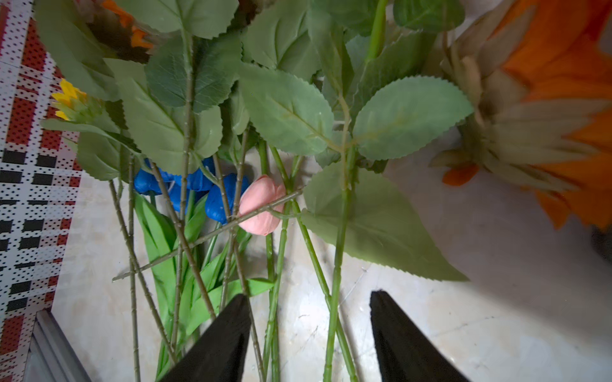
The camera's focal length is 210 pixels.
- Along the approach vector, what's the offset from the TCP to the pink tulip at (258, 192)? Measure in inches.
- roughly 3.1in
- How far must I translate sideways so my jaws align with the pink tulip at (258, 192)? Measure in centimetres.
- 3.8cm to the left
